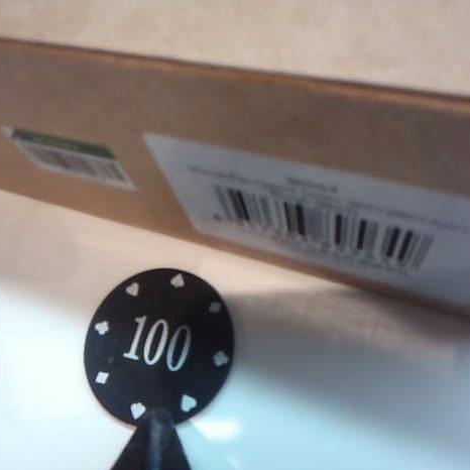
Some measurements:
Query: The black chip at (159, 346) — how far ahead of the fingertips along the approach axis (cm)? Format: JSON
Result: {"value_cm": 2}
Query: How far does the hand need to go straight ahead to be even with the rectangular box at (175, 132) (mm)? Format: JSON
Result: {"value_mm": 9}
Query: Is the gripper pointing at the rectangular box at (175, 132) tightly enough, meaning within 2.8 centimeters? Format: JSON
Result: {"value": false}
